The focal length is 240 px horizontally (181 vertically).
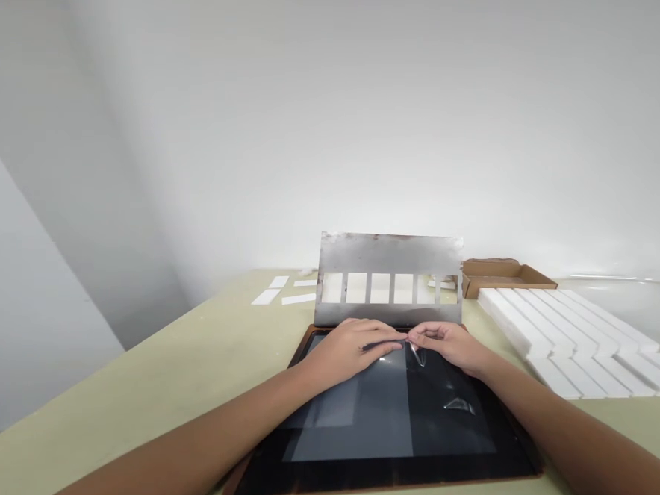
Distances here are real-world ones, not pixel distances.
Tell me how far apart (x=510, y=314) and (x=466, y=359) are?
0.217 metres

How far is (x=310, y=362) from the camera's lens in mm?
315

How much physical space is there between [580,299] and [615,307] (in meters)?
0.205

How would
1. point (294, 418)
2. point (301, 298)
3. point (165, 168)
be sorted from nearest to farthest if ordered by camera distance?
point (294, 418) < point (301, 298) < point (165, 168)

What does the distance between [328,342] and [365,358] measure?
0.192ft

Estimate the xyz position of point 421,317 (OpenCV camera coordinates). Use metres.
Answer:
(0.173, 0.185, 0.430)

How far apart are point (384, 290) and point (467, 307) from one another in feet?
0.806

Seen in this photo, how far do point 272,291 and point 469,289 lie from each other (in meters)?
0.503

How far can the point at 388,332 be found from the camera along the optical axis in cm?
33.0

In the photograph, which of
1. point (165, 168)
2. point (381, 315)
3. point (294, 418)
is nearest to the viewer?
point (294, 418)

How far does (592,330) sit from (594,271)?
1.620 ft

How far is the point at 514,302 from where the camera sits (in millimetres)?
434

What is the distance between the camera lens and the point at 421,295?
1.434 feet

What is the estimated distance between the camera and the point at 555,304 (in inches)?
16.02

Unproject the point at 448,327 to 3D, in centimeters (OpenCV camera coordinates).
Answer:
(17.8, 16.7, 32.8)

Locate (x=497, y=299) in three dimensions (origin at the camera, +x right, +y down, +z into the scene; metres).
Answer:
(0.374, 0.159, 0.456)

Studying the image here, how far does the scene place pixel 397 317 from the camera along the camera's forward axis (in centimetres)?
43.9

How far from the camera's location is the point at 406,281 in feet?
1.471

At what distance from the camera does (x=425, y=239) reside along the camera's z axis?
1.462ft

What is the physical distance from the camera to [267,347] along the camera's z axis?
0.445 metres

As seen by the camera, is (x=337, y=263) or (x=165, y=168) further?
(x=165, y=168)

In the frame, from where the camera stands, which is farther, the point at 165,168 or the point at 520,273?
the point at 165,168

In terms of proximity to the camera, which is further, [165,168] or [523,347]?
[165,168]
